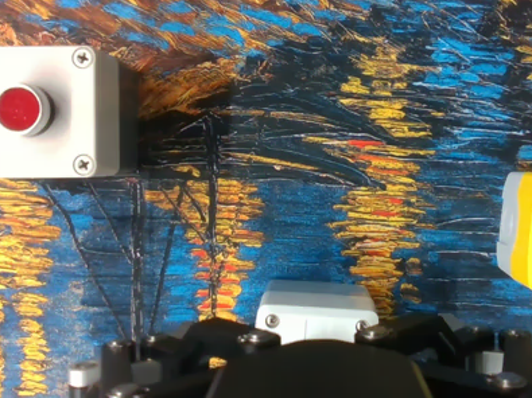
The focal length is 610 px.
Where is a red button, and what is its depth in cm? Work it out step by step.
Pixel: (18, 106)
Edges: (18, 88), (18, 131)
Span in the image = 131 - 88 = 43 px
Real span: about 2.3 cm
Distance from the camera = focal length * real span / span in the image = 610 * 2.3 / 43 = 32.6 cm
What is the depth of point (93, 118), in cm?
34.1
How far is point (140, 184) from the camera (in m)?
0.423
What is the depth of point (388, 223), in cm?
42.6
